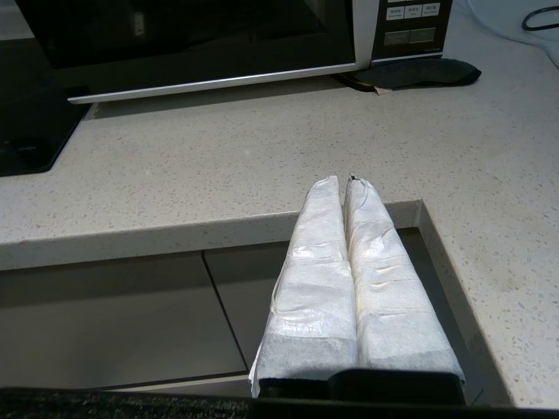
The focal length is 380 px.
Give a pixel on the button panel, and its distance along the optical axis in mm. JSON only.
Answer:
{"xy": [410, 24], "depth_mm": 454}

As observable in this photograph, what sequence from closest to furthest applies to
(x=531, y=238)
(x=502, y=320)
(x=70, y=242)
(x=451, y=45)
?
(x=502, y=320)
(x=531, y=238)
(x=70, y=242)
(x=451, y=45)

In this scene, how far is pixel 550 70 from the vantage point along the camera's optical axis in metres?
0.499

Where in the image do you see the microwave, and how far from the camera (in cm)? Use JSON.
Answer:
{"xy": [191, 35], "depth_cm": 43.6}

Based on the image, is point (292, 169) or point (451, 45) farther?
point (451, 45)

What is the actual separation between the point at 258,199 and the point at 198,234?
64mm

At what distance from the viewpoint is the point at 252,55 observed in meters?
0.459

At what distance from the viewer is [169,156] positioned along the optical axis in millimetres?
428

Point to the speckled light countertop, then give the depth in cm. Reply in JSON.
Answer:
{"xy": [220, 163], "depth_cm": 41.0}

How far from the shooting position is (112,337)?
18.20 inches

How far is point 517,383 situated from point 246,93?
17.59 inches

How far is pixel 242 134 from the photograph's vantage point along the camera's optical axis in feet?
1.475

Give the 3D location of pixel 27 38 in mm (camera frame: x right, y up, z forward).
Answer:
(-482, 329, 746)

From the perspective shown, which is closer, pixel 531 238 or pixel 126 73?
pixel 531 238

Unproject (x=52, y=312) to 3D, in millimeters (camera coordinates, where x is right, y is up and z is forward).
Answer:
(-242, -110, 413)

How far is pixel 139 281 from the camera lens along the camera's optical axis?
396 mm

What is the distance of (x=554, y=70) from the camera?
1.635 feet

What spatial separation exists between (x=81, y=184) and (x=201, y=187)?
130 millimetres

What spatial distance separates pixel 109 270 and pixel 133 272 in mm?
22

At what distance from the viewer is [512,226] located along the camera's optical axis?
0.308 metres
